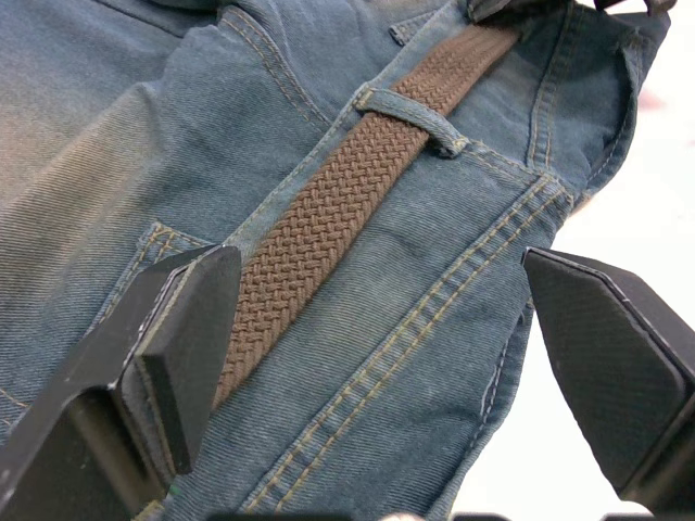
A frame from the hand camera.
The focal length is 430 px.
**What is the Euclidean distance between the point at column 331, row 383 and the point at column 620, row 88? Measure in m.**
0.226 meters

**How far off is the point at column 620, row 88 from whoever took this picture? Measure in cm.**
23.2 centimeters

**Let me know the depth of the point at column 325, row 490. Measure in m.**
0.128 meters

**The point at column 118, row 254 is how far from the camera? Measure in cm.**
14.9 centimeters

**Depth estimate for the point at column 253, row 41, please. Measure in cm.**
18.7 centimeters

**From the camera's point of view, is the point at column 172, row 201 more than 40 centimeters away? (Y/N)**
N

